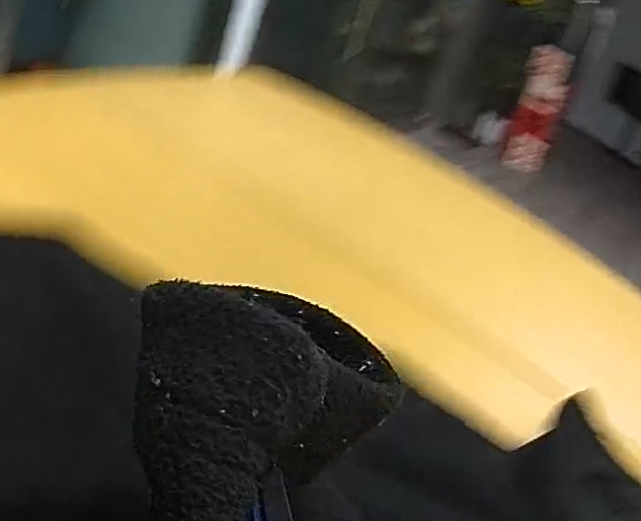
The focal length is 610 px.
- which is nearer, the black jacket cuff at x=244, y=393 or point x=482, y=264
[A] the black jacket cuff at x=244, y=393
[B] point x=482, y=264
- A
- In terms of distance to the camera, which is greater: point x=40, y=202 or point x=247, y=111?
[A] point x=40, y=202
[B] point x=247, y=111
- B
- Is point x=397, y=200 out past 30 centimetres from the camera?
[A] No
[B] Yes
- B
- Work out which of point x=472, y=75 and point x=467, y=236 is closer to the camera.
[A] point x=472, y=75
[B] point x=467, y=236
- B
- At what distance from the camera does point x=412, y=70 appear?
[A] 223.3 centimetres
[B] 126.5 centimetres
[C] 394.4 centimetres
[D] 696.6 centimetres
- C
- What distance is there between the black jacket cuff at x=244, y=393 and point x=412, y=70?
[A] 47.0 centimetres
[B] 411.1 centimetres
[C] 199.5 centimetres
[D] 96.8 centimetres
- B
